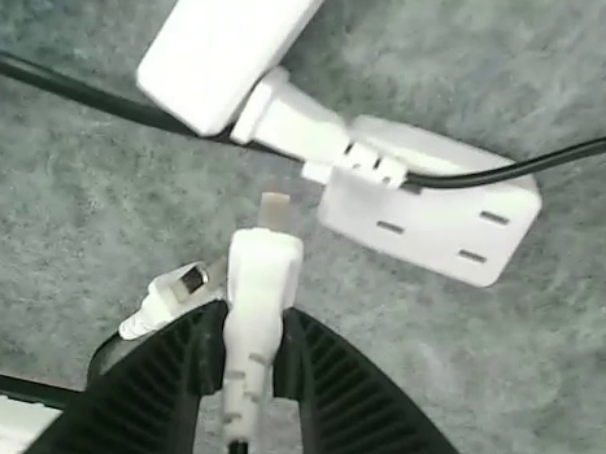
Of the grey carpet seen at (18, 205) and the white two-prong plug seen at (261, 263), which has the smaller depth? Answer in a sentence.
Of the grey carpet seen at (18, 205) and the white two-prong plug seen at (261, 263), the lower depth value goes to the white two-prong plug.
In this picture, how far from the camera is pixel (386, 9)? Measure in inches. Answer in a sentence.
The depth of pixel (386, 9) is 5.4 in.
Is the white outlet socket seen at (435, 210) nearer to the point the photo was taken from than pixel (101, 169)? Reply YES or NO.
YES.
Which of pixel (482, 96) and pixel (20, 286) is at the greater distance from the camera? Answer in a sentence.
In this photo, of pixel (482, 96) and pixel (20, 286), the more distant one is pixel (20, 286).
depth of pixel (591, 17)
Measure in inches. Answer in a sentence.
From the viewpoint of this photo, pixel (591, 17) is 5.2 in away.
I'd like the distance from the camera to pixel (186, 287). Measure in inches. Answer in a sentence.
The camera is separated from pixel (186, 287) by 6.8 in.
